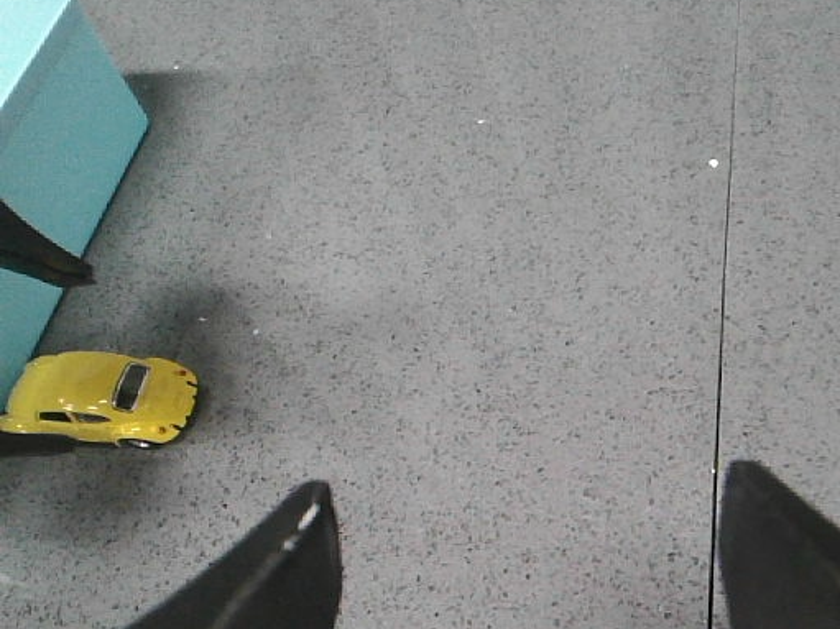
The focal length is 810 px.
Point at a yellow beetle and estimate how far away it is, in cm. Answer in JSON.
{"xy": [89, 396], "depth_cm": 40.6}
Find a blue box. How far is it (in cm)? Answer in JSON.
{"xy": [71, 115], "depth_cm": 48.8}
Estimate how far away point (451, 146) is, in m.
0.50
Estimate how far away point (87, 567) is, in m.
0.40
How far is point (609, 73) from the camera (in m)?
0.51
